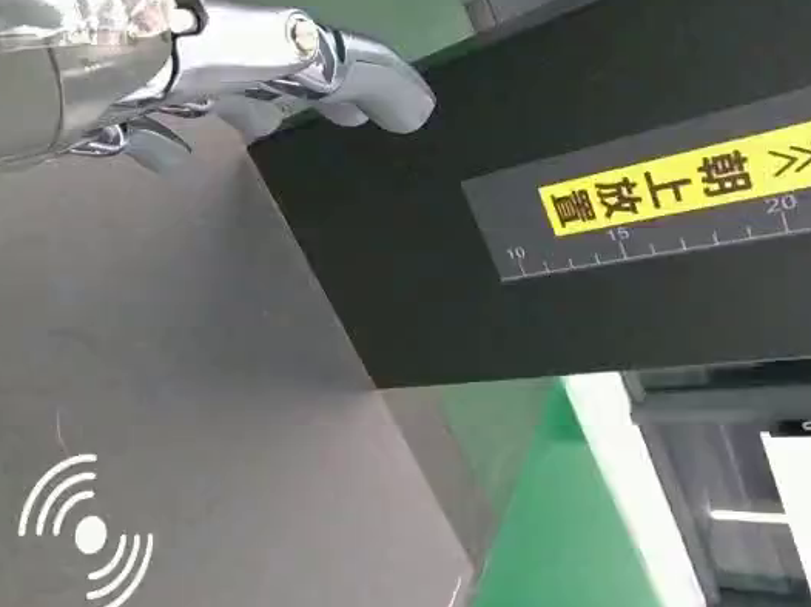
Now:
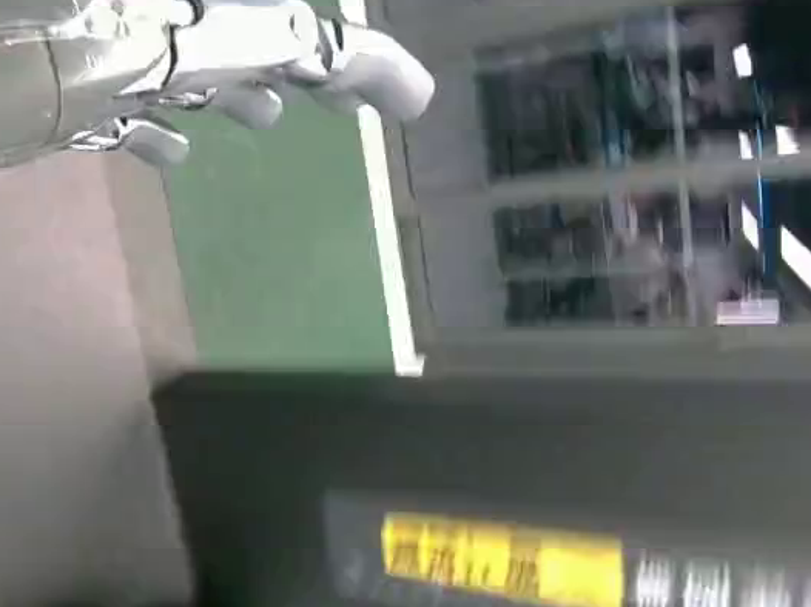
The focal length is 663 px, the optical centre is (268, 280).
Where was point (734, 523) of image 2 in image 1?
out of view
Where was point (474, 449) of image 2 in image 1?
[632, 46]
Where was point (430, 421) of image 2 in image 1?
[570, 35]
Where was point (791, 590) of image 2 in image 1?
out of view
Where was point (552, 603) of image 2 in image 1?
[768, 197]
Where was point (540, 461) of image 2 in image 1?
[723, 23]
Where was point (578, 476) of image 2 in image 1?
[781, 19]
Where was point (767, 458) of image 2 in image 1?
out of view
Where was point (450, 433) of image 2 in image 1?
[599, 39]
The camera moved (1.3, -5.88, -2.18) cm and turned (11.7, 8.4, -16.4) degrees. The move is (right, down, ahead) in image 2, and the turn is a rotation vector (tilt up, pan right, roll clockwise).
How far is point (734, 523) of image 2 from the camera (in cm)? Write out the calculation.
Match in image 1: out of view, so can't triangulate
Depth by eye: about 19.4 cm
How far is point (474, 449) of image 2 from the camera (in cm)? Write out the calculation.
Match in image 1: (632, 46)
Lens distortion: small
Without the rotation = (632, 46) rotated by (-11.7, -8.4, 16.4) degrees = (532, 285)
Shift in y = 285 - 449 = -164 px
Pixels from centre = 285 - 280 = 5 px
Depth = (focal length * move down - pixels from centre * move ahead) / shift = (663 * (-5.88) - 5 * (-2.18)) / (-164) = (-3898.44 - (-10.9)) / (-164) = -3887.54 / (-164) = 23.7 cm
